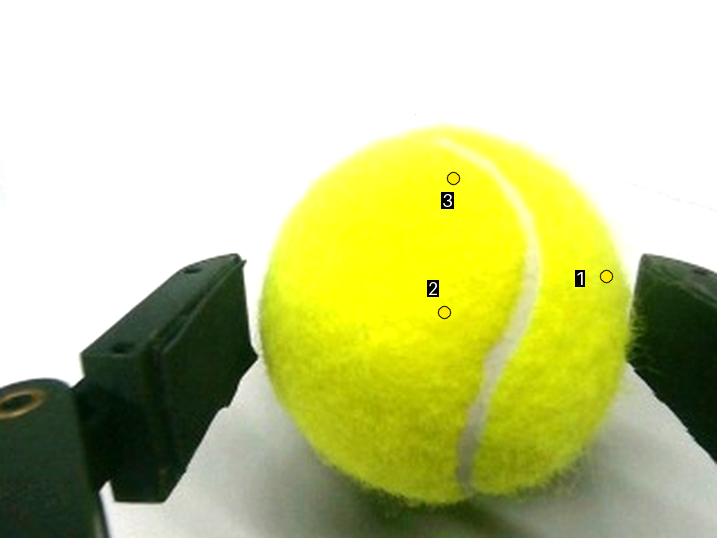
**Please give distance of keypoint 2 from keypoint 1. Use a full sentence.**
Keypoint 1 lies at a distance from keypoint 2 of about 2.8 cm.

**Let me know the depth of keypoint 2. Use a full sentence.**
Relative to the camera, keypoint 2 sits at a depth of 6.3 cm.

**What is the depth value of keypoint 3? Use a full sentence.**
Relative to the camera, keypoint 3 sits at a depth of 7.0 cm.

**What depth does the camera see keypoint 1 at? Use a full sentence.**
Relative to the camera, keypoint 1 sits at a depth of 7.1 cm.

